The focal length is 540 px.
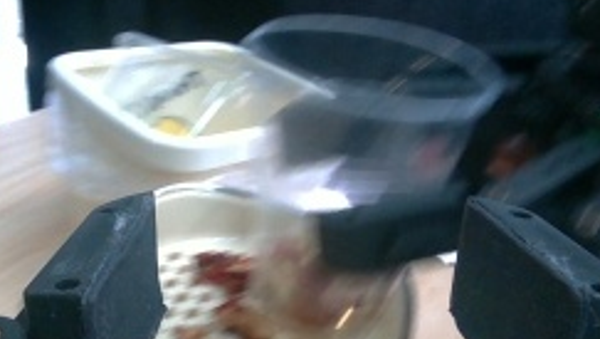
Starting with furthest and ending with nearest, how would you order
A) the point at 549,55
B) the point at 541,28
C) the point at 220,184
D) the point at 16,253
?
the point at 541,28 > the point at 16,253 > the point at 220,184 > the point at 549,55

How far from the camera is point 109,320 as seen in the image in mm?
74

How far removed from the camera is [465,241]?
0.331 ft

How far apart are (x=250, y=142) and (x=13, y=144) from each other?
34.6 cm

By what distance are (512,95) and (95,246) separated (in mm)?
164

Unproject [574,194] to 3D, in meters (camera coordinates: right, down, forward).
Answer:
(0.077, 0.007, 0.157)

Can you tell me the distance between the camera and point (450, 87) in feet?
0.666

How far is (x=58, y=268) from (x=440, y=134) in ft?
0.499

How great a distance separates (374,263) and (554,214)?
5.2cm

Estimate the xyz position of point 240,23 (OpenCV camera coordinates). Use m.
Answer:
(-0.152, -0.363, 1.378)

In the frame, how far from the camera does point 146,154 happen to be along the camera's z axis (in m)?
0.283

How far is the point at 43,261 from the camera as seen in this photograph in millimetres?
388

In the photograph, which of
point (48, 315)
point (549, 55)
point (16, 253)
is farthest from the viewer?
point (16, 253)

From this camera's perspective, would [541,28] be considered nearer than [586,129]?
No

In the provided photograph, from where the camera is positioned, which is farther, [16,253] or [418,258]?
[16,253]

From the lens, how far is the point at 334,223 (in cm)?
14.3

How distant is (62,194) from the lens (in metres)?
0.468

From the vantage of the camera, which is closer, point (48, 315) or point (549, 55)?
point (48, 315)

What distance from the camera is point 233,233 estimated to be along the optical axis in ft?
0.920

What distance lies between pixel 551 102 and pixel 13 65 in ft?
7.477

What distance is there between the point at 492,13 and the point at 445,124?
3.405 feet

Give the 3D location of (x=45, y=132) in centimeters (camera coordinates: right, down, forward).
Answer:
(-27.3, -4.0, 56.1)

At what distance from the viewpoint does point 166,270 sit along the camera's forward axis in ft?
0.844
